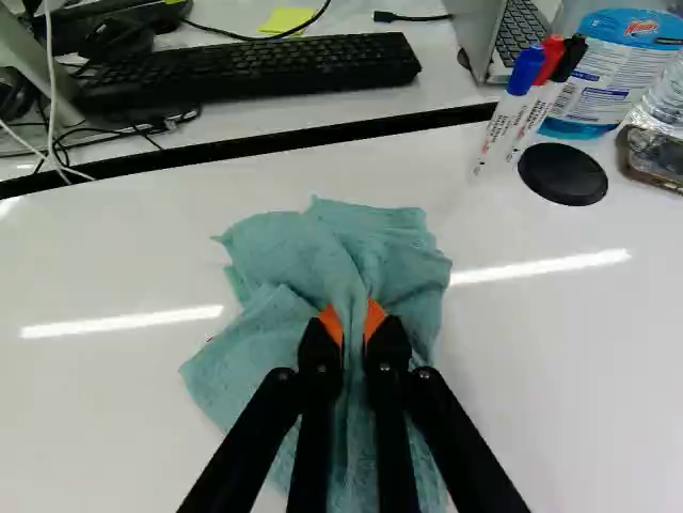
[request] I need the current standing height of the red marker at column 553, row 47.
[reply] About 11.7 cm.
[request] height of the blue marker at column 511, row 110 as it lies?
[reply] About 11.3 cm.
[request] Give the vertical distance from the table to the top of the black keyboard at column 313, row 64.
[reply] About 3.5 cm.
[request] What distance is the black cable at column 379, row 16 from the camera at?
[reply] About 41.3 cm.
